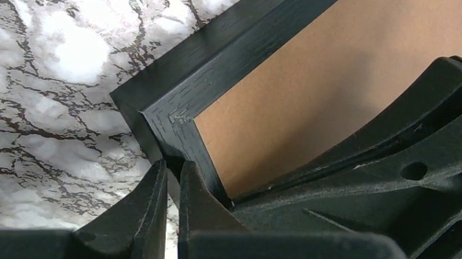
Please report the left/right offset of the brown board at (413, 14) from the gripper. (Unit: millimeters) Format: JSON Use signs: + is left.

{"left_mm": -156}

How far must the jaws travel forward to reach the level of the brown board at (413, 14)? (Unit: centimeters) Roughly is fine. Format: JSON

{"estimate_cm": 13}

